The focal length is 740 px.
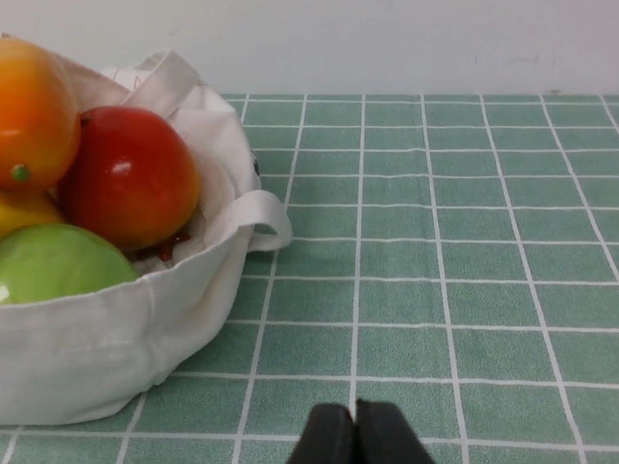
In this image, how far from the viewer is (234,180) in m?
0.37

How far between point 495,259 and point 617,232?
82 millimetres

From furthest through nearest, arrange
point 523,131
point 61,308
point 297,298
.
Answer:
point 523,131 → point 297,298 → point 61,308

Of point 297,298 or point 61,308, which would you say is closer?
point 61,308

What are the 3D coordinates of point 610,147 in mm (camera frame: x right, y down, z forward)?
(206, -58, 512)

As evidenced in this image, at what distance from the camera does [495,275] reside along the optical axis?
0.39 metres

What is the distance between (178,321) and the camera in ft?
1.01

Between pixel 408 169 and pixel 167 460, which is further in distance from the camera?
pixel 408 169

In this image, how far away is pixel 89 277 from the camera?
0.948 feet

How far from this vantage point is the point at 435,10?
53.3 cm

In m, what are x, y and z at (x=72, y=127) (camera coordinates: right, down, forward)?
(-0.101, -0.045, 0.320)

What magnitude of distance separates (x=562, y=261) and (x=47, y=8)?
387 mm

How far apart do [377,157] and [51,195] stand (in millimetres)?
217

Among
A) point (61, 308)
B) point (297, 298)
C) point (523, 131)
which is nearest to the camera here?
point (61, 308)

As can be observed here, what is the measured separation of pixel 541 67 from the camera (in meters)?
0.56

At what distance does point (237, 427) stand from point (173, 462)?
0.03 m

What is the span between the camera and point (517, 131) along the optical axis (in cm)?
52.4

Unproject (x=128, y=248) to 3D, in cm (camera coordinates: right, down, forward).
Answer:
(-8.6, 0.8, 35.3)

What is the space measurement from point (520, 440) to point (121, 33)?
0.40m

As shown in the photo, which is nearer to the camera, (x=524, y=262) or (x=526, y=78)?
(x=524, y=262)

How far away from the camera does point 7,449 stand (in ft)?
0.97

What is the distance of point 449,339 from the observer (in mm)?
352
